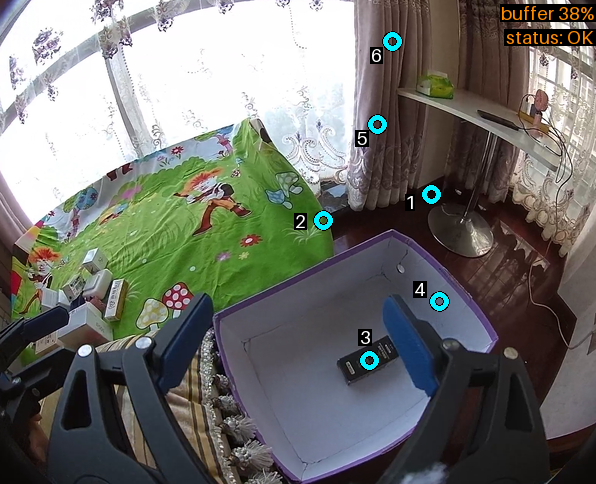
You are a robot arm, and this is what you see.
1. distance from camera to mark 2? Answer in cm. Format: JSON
{"answer_cm": 38.2}
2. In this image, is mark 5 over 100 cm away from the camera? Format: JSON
{"answer": false}
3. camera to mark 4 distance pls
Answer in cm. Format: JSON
{"answer_cm": 30.4}
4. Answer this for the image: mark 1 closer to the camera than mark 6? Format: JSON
{"answer": false}
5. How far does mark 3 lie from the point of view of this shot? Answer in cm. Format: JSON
{"answer_cm": 28.7}
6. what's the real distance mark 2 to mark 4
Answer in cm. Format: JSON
{"answer_cm": 23.0}
